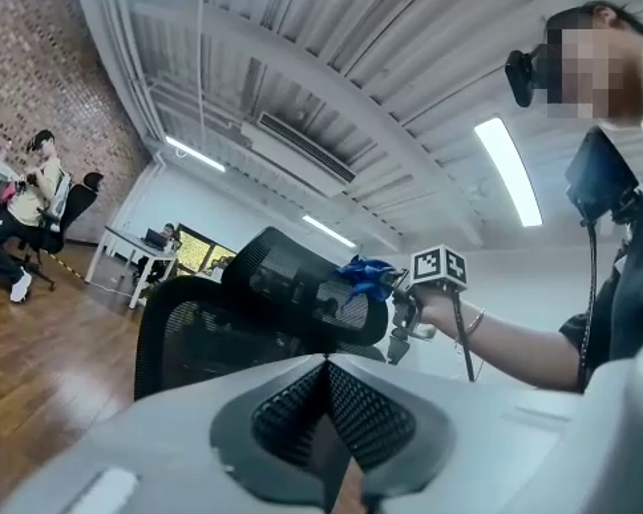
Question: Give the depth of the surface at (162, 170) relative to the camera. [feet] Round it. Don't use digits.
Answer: twelve feet

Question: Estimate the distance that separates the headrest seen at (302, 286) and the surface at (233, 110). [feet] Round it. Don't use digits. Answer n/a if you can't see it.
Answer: ten feet

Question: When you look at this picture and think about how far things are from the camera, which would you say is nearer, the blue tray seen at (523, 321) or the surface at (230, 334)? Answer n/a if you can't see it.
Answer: n/a

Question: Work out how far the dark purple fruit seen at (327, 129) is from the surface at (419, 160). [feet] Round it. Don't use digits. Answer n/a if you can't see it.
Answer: n/a

